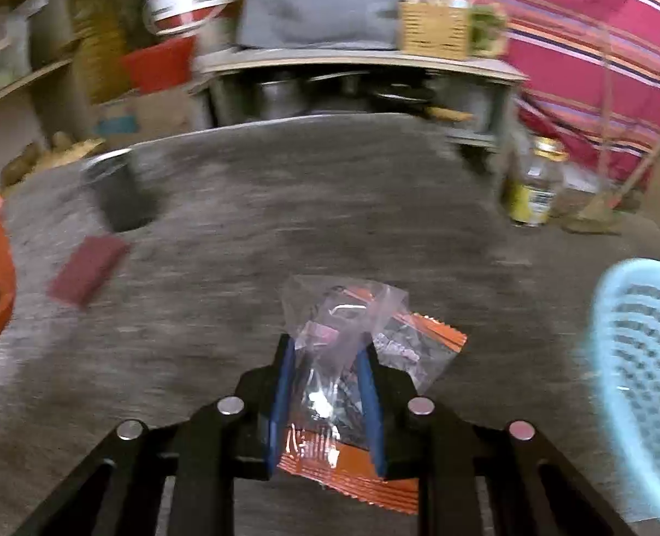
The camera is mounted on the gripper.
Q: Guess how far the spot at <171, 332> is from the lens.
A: around 211 mm
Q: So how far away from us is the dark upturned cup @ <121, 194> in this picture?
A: around 275 mm
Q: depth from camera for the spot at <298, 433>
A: around 112 mm
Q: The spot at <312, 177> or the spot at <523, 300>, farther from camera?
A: the spot at <312, 177>
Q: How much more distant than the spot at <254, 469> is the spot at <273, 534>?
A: around 55 mm
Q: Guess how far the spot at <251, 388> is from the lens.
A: around 91 mm
